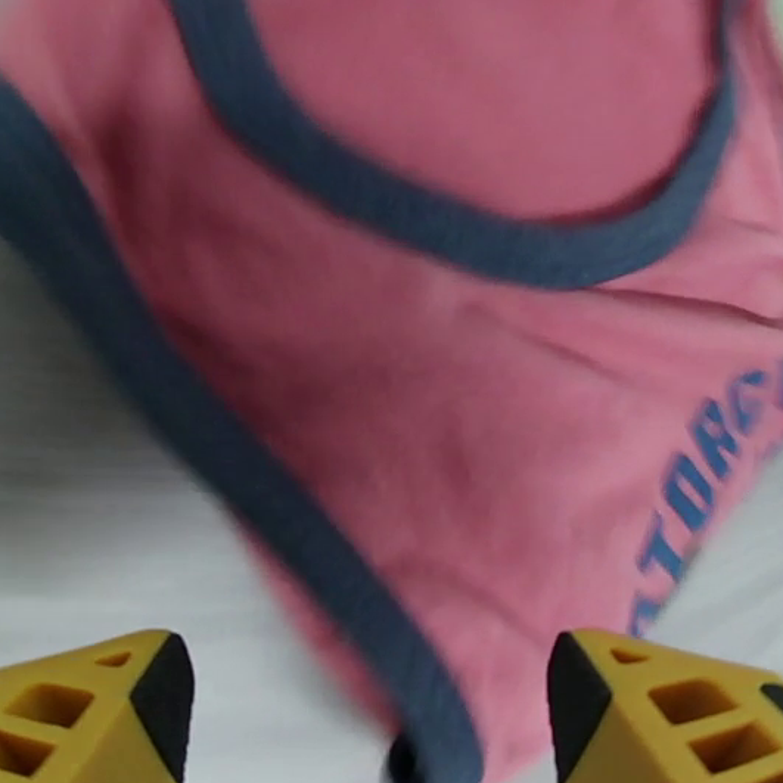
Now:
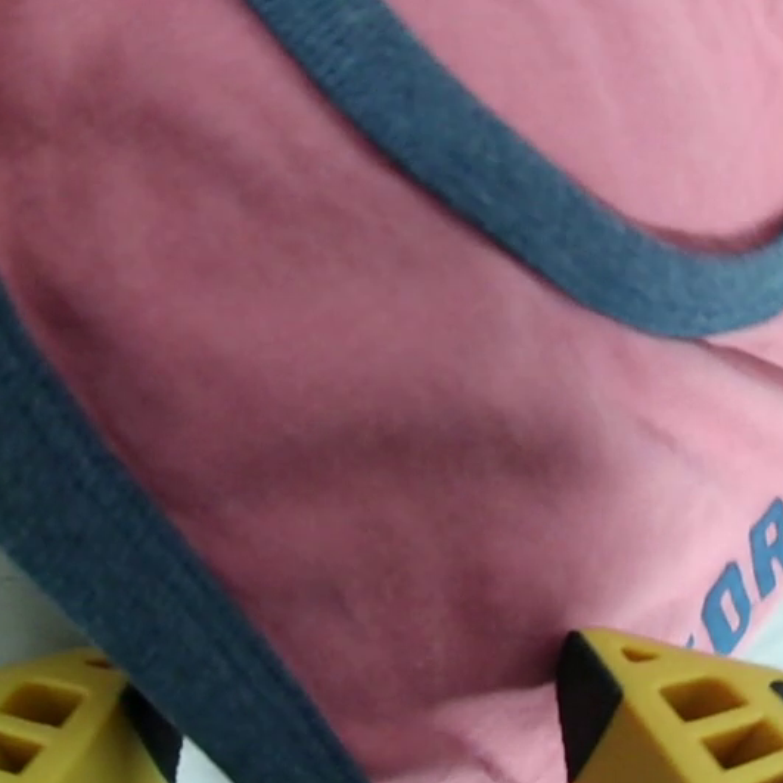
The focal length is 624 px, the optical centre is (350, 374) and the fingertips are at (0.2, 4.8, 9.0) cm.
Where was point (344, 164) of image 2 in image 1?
[314, 224]
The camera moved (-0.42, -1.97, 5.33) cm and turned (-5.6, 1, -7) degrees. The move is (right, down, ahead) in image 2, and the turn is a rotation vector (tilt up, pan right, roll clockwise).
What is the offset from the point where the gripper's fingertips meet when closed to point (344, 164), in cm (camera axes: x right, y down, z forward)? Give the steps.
In image 1: (314, 224)
Lens distortion: small
Without the rotation = (314, 224) rotated by (5.6, -1, 7) degrees = (325, 154)
Disparity in x = 325 − 344 = -19 px
Pixels from centre = 325 − 350 = -25 px
Depth = (focal length × move right − pixels from centre × move ahead) / disparity = (624 × (-0.42) − (-25) × 5.33) / (-19) = (-262.08 − (-133.25)) / (-19) = -128.83 / (-19) = 6.8 cm
Right of the camera = (x − centre x) × depth / focal length = (344 − 350) × 6.8 / 624 = -0.1 cm
Down from the camera = (y − centre y) × depth / focal length = (164 − 374) × 6.8 / 624 = -2.3 cm
From the fingertips = (right, down, depth) − fingertips = (-0.1, -2.3, 6.8) − (0.2, 4.8, 9.0) = (-0.3, -7.1, -2.2) cm
Between the fingers? no
